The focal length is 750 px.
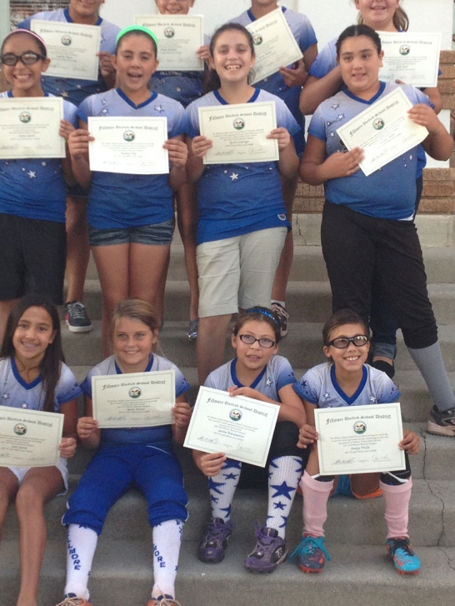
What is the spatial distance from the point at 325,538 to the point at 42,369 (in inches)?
53.0

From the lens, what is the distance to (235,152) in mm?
3272

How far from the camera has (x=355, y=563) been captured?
2946 mm

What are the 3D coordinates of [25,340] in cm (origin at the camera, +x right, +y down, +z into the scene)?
(-80, 15, 297)

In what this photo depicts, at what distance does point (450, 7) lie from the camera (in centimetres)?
488

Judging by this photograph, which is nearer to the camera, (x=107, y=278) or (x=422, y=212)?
(x=107, y=278)

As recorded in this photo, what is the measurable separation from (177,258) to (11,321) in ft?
5.54

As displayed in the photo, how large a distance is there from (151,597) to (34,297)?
4.05 ft

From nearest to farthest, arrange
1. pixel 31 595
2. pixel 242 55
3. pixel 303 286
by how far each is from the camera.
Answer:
pixel 31 595, pixel 242 55, pixel 303 286

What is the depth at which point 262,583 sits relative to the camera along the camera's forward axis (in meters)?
2.81

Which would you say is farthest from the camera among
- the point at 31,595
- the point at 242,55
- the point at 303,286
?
the point at 303,286

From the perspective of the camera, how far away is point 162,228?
3383 millimetres

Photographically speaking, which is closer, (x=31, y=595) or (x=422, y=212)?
(x=31, y=595)

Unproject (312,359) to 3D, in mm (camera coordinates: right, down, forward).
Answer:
(438, 293, 3884)

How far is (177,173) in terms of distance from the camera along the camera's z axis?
11.0 feet

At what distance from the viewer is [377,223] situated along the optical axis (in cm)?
323

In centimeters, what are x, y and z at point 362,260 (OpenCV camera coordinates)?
(58, -18, 324)

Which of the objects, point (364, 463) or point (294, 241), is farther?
point (294, 241)

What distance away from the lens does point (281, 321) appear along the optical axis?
3.75m

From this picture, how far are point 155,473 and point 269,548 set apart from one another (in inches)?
20.9

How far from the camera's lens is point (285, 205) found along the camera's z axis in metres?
3.79

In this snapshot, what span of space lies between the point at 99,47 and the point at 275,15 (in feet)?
2.90

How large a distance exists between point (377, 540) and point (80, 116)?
7.36 ft
